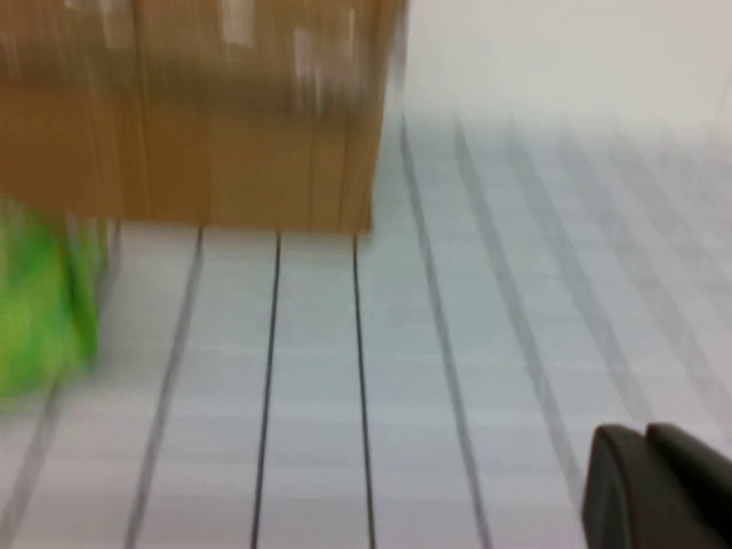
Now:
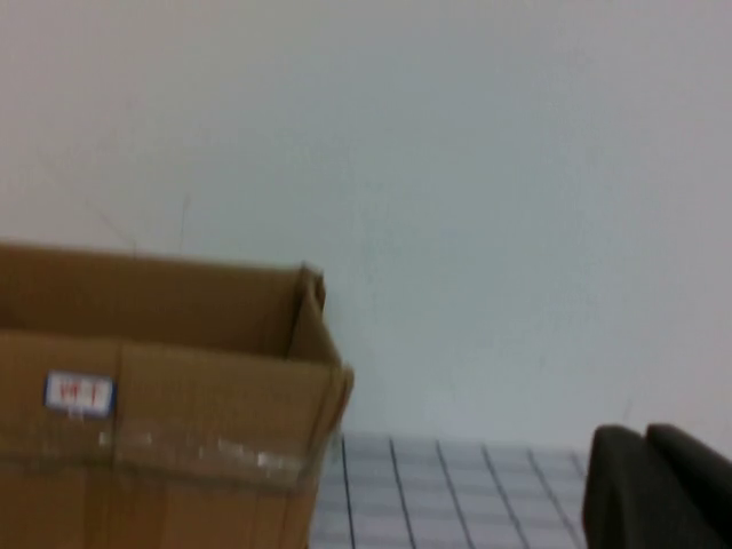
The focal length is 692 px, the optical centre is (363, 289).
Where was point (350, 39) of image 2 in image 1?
out of view
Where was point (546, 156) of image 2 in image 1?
out of view
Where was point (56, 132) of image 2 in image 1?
out of view
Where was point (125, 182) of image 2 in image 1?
out of view
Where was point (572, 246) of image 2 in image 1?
out of view
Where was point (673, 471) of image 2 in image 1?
on the gripper
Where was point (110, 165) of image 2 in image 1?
out of view
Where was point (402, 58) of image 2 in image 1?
out of view
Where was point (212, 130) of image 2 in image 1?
out of view
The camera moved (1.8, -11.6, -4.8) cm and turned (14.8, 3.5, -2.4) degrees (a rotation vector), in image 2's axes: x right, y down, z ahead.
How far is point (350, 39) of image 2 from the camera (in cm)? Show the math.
In image 1: out of view, so can't triangulate
Depth ~ 56.7 cm
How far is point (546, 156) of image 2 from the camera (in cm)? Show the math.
In image 1: out of view, so can't triangulate
Depth ~ 61.3 cm
